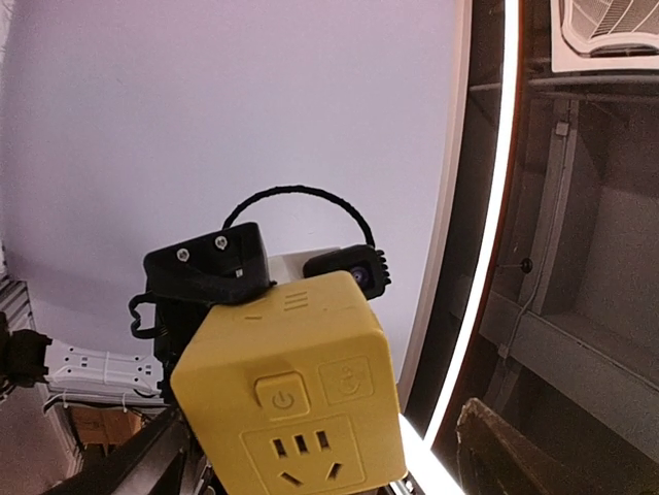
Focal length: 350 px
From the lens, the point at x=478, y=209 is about 266 centimetres away.
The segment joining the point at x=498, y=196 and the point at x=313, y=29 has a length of 155 centimetres.
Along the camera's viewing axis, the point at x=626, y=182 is 165 centimetres out.
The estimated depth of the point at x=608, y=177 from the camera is 180 centimetres.
